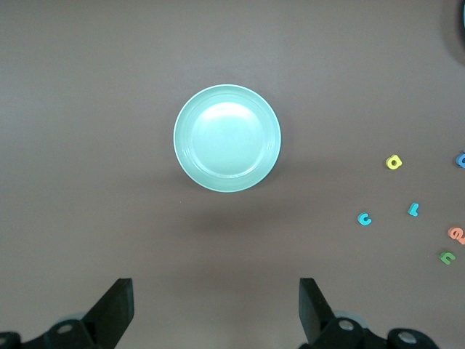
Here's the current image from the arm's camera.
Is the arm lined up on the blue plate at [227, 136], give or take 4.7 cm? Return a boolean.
False
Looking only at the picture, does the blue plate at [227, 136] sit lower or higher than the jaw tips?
Higher
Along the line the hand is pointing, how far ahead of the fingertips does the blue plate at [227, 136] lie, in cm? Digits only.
38.1
